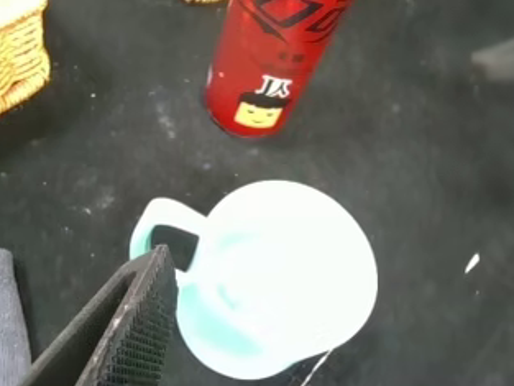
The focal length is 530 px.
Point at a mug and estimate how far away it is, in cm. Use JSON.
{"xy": [273, 276], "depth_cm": 22.0}
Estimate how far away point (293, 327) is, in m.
0.216
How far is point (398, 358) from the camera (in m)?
0.342
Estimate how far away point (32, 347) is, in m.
0.257
